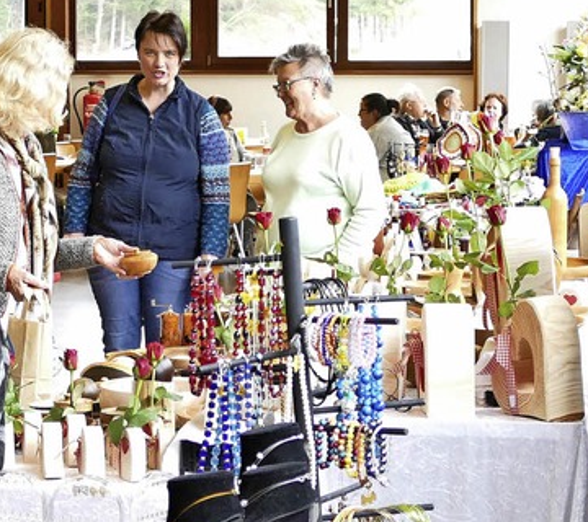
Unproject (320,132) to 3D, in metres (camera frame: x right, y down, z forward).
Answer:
(0.08, -0.39, 5.08)

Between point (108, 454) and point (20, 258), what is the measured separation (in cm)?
93

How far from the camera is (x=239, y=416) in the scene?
2.52m

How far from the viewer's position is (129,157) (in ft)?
17.6

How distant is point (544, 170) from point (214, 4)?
27.0 feet

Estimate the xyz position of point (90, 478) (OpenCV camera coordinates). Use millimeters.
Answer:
(-375, 402, 3079)

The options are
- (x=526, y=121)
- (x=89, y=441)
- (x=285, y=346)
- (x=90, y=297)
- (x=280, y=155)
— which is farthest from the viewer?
(x=526, y=121)

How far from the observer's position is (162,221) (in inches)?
212

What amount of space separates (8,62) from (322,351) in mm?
1449

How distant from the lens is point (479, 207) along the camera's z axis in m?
4.55

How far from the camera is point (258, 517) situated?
1.87m

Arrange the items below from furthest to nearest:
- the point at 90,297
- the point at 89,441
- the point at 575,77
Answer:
1. the point at 90,297
2. the point at 575,77
3. the point at 89,441

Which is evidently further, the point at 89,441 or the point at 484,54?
the point at 484,54

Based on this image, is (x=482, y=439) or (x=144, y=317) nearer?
(x=482, y=439)

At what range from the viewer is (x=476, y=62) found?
16.3 m

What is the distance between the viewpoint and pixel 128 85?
5.43 meters

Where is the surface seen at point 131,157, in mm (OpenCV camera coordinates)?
(-520, -332, 5371)

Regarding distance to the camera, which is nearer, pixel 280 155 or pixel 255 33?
pixel 280 155

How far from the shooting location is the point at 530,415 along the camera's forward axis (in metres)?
3.47

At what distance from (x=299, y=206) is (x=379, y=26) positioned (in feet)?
38.4

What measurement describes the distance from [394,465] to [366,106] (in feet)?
24.1

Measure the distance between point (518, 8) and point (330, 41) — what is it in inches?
74.5

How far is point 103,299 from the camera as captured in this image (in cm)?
521
